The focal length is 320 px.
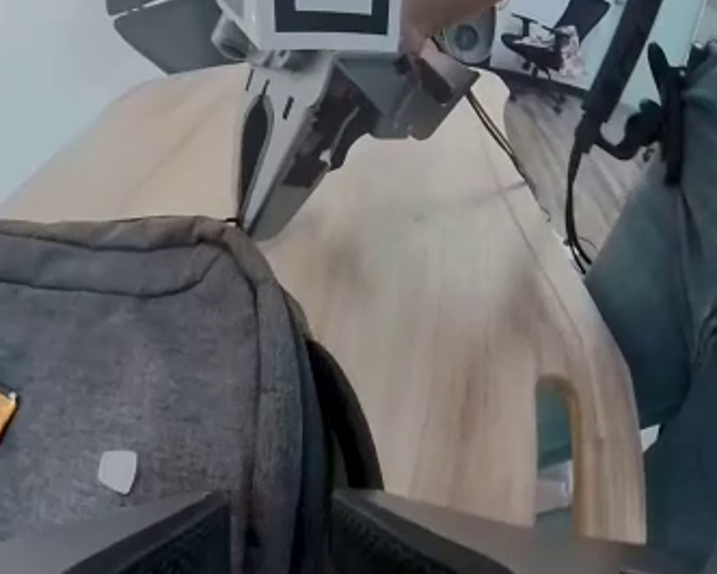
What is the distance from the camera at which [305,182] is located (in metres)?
0.187

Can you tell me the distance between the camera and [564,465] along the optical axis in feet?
0.510

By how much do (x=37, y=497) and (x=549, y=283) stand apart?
33.4 centimetres

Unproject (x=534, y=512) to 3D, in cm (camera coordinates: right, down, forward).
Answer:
(9.5, 10.9, 13.9)

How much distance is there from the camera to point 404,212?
27.6cm

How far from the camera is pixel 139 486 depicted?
95 mm

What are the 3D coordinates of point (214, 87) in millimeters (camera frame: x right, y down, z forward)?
(-238, -371, 515)

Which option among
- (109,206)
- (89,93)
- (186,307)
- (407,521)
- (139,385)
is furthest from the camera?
(89,93)

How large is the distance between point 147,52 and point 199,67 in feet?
0.602

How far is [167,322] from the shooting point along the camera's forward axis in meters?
0.136

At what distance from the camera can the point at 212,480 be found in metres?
0.101

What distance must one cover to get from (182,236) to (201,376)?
0.118 metres

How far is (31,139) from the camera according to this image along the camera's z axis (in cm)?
55.0

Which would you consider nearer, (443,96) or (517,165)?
(443,96)

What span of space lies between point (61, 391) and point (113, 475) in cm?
5.2

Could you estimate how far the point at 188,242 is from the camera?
7.83 inches

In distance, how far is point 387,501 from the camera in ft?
0.263

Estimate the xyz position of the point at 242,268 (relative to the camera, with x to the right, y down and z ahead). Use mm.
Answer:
(-68, -12, 186)

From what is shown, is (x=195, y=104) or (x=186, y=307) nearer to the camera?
(x=186, y=307)

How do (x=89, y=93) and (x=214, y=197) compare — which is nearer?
(x=214, y=197)

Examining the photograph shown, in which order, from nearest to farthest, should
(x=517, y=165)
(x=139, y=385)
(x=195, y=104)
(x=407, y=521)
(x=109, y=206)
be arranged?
1. (x=407, y=521)
2. (x=139, y=385)
3. (x=109, y=206)
4. (x=517, y=165)
5. (x=195, y=104)

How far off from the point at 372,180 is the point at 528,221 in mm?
140

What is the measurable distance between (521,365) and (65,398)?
9.82 inches
